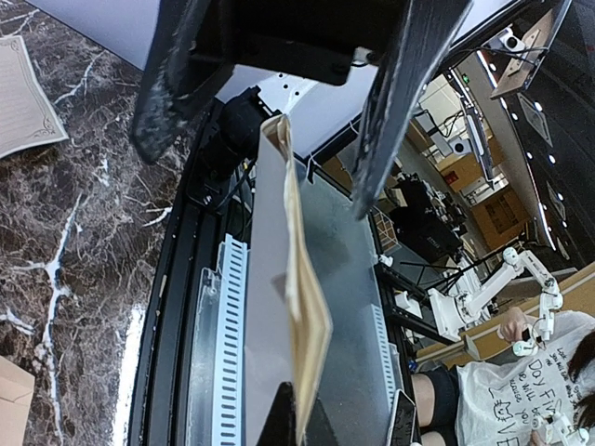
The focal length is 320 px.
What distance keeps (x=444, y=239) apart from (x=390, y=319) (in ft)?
10.437

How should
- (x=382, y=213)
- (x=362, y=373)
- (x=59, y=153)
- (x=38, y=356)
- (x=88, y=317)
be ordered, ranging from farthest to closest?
(x=382, y=213), (x=362, y=373), (x=59, y=153), (x=88, y=317), (x=38, y=356)

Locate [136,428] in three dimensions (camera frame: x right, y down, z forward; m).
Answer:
(-0.143, 0.190, 0.231)

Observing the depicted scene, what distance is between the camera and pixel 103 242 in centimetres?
31.1

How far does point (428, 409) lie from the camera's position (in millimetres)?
726

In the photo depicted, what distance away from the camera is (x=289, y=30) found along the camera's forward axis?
0.384 ft

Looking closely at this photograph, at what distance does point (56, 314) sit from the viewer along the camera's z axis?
0.234 meters

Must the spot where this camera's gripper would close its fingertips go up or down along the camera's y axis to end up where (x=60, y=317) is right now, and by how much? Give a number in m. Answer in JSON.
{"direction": "down", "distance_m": 0.033}

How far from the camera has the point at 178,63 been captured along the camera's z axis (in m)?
0.076

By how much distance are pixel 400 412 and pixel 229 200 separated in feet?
1.642

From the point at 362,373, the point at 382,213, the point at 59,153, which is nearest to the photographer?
the point at 59,153

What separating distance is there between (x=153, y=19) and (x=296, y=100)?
352mm

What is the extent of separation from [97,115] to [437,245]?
12.268ft

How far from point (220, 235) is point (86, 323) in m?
0.232

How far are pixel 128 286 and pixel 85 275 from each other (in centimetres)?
5.0

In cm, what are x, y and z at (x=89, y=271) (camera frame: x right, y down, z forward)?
(-20.6, 4.9, 28.3)

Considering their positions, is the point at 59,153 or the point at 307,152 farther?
the point at 307,152

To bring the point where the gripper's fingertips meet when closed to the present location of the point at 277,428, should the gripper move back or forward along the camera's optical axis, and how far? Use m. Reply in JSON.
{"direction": "back", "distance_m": 0.027}

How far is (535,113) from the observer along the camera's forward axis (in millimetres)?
3710

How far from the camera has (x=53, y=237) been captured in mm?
267

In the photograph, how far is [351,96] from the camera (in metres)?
0.652

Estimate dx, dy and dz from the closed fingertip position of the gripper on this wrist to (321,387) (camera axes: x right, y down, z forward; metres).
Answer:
(0.044, 0.186, 0.334)

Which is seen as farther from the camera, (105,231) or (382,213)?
(382,213)

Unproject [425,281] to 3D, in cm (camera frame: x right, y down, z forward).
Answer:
(152.6, 63.6, 333.2)

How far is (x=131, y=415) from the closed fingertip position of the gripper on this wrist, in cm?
24.3

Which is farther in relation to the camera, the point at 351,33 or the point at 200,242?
the point at 200,242

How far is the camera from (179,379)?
293 mm
